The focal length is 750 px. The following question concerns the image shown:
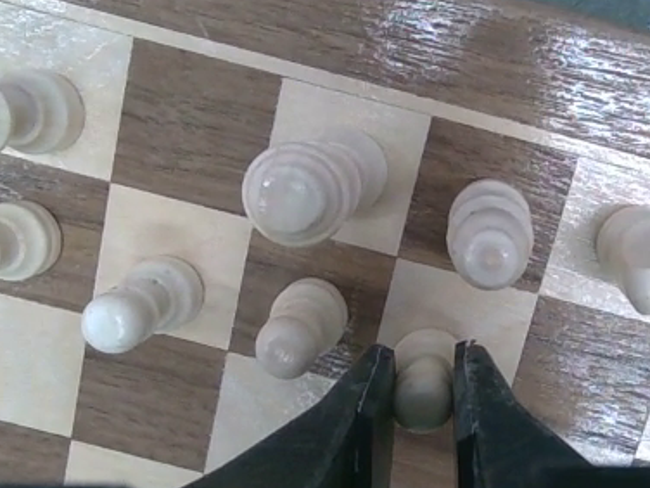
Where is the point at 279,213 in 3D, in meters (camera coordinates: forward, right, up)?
(0.110, -0.006, 0.004)

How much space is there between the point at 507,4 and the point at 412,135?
0.031m

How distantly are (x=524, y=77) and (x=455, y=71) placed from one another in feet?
0.045

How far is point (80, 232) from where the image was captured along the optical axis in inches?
6.63

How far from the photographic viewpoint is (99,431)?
0.177 metres

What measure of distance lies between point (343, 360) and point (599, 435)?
0.058m

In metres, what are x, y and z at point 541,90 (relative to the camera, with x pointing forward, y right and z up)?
(0.144, 0.043, 0.030)

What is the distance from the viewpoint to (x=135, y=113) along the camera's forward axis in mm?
161

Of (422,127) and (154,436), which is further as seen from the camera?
(154,436)

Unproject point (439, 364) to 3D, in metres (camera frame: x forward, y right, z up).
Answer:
(0.141, 0.022, -0.023)

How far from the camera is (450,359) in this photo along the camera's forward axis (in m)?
0.149

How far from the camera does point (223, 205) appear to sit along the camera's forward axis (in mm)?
161

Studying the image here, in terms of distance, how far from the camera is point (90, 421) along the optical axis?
17.7cm

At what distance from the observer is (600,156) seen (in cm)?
14.4

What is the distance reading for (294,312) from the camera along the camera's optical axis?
0.148 meters

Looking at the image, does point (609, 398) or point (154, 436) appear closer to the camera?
point (609, 398)

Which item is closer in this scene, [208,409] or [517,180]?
[517,180]

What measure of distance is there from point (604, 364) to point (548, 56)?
6.5 cm

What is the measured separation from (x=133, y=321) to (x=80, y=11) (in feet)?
0.208

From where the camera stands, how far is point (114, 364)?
0.173 metres

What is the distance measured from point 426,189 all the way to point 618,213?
0.039 metres
